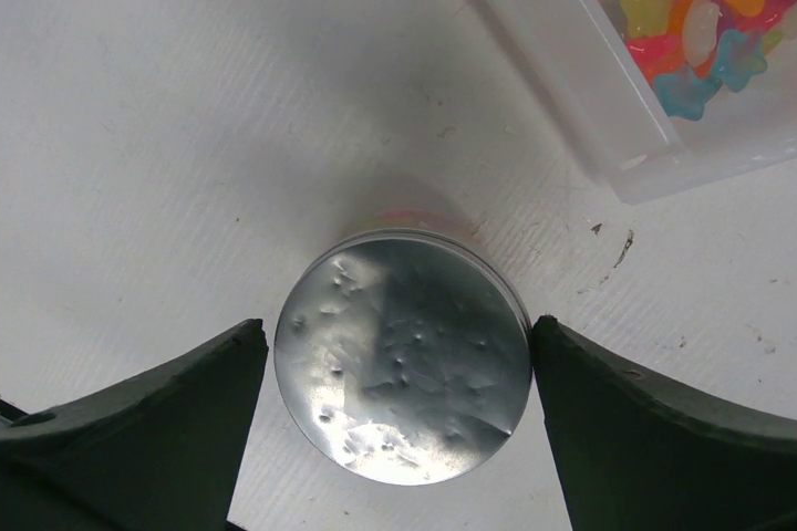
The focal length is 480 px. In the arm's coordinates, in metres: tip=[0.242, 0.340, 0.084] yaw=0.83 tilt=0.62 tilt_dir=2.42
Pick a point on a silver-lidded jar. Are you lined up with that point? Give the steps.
Silver-lidded jar: at (402, 358)
Where the gripper would land if it went straight down: (396, 326)
Offset right in the image ~ 0.002 m
Offset up in the image ~ -0.009 m
Image right, in the arm's axes = (cos(yaw), sin(yaw)) = (cos(0.83), sin(0.83)) = (0.675, 0.738)
Image up, in the arm's axes = (-sin(yaw), cos(yaw)) = (-0.738, 0.675)
Move = offset right * image right + offset up * image up = 0.002 * (0.675, 0.738) + (-0.009) * (-0.738, 0.675) = (0.008, -0.005) m
Goal = tip + move = (0.242, 0.340) + (0.008, -0.005) = (0.250, 0.335) m
Length of the move = sqrt(0.008**2 + (-0.005)**2) = 0.009 m
Lined up (within 0.02 m)? 0.009 < 0.02, so yes
